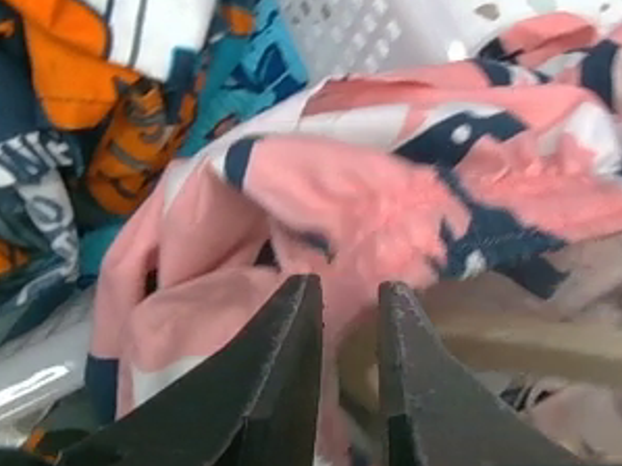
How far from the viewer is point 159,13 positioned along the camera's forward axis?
0.910 ft

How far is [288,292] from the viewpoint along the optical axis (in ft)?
0.439

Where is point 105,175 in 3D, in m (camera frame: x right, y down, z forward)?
(-0.077, -0.022, 0.316)

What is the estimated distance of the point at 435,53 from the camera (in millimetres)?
263

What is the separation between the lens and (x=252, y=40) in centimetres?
33.2

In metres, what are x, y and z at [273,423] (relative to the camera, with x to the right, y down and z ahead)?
(-0.004, 0.020, 0.087)

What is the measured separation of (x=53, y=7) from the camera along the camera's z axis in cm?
26.4

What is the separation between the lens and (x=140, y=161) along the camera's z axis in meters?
0.305

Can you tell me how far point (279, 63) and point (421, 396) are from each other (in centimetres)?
26.2

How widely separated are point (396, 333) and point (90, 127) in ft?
0.694

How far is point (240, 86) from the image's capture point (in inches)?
13.36

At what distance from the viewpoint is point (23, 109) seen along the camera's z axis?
0.914 ft

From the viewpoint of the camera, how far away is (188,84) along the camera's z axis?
0.307m

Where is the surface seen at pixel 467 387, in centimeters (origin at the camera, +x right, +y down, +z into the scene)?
(1.8, 1.8, 9.3)
